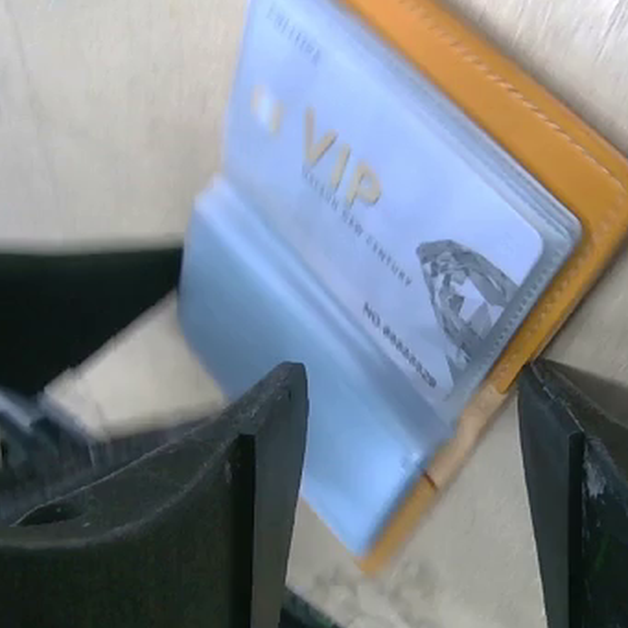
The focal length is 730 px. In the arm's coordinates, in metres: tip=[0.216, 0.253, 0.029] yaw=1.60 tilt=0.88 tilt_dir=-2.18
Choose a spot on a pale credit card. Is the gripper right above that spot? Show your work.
Pale credit card: at (431, 236)
Where the gripper would land: (439, 363)
Gap right in the picture: about -0.001 m
Gap up in the picture: about 0.028 m
Picture right, in the arm's axes = (cos(yaw), sin(yaw)) = (cos(1.60), sin(1.60)) = (-0.029, 1.000)
Picture up, in the arm's axes = (-sin(yaw), cos(yaw)) = (-1.000, -0.029)
Move = gap right * picture right + gap up * picture up = -0.001 * (-0.029, 1.000) + 0.028 * (-1.000, -0.029) = (-0.028, -0.002) m
Target = tip + move = (0.216, 0.253) + (-0.028, -0.002) = (0.188, 0.251) m
Distance to move = sqrt((-0.028)^2 + (-0.002)^2) = 0.028 m
Lined up (within 0.02 m)? 0.028 >= 0.02, so no
